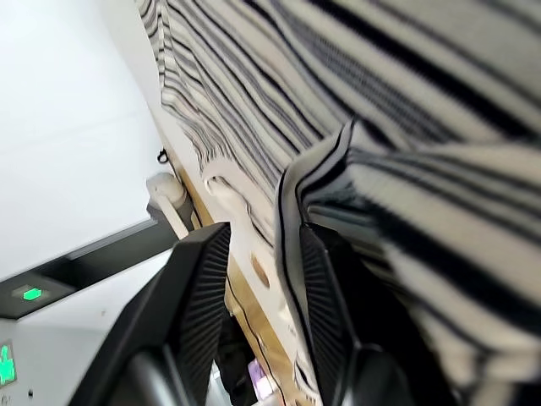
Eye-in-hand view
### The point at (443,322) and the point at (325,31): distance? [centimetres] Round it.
9 cm

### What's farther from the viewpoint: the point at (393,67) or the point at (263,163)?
The point at (263,163)

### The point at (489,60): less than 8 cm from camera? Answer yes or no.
Yes

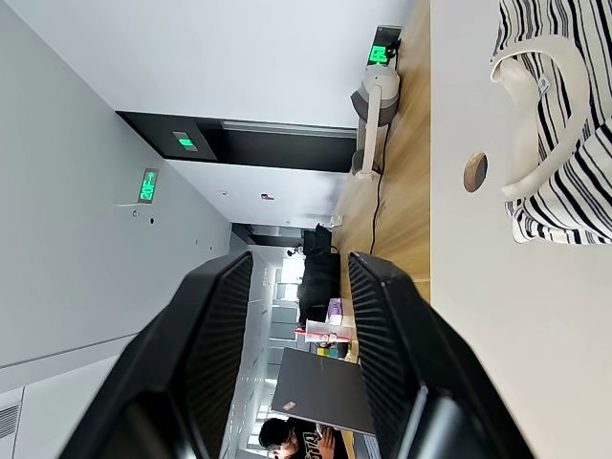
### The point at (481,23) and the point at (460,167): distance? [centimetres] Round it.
18 cm

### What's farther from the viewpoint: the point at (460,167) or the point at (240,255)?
The point at (460,167)

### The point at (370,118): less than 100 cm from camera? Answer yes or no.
Yes

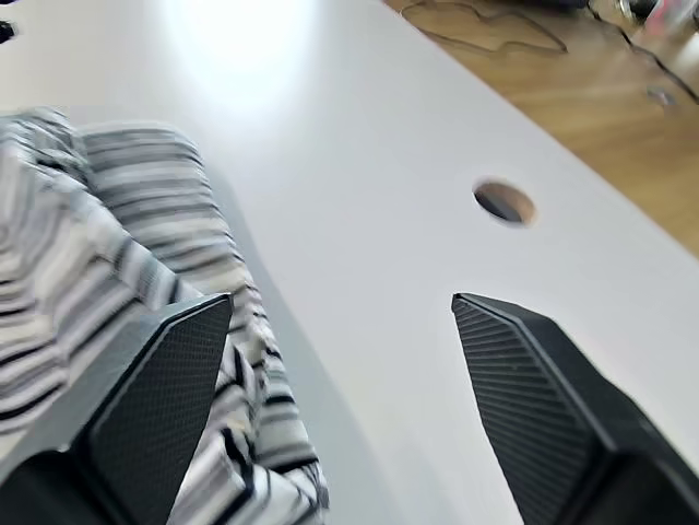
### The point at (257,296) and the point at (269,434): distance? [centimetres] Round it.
6 cm

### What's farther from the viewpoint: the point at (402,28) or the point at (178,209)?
The point at (402,28)

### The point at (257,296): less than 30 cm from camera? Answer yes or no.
Yes

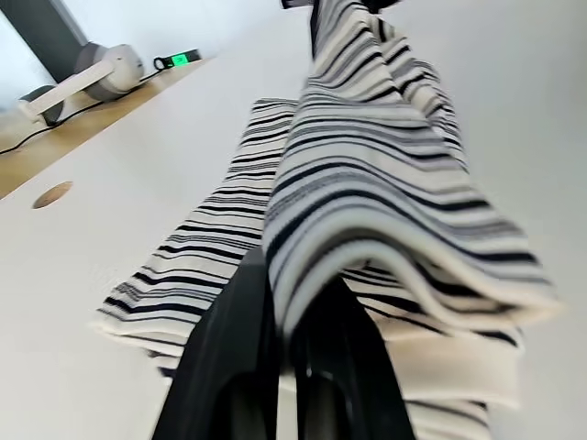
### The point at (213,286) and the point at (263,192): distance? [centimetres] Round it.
7 cm

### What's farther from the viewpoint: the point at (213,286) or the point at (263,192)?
The point at (263,192)

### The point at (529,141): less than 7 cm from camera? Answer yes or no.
No

